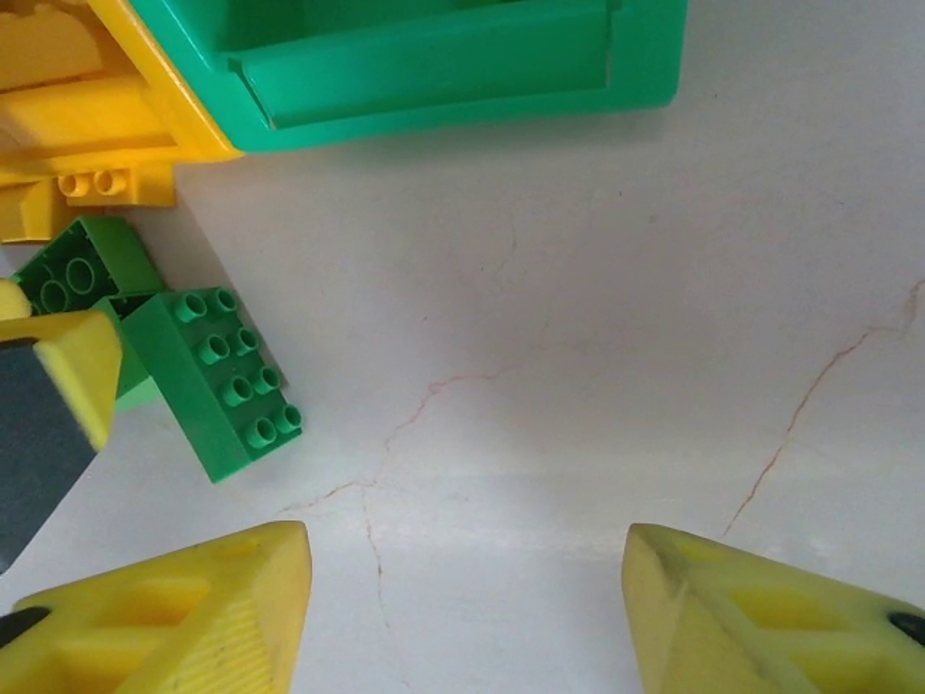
is it lined up with the green lego at (197, 350) within 4.4 centimetres or not
Answer yes or no.
no
What's the remaining forward stroke to the green lego at (197, 350)? A rough figure will do. Say it as you would aloud.
nine centimetres
